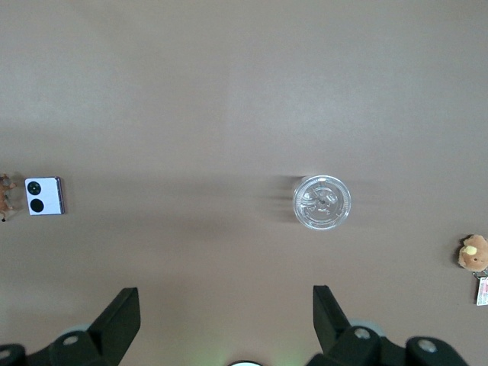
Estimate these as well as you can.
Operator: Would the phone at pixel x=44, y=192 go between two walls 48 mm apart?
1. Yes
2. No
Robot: 2. No
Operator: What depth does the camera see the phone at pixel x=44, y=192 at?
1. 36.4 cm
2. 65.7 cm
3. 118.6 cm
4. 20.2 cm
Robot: 2. 65.7 cm
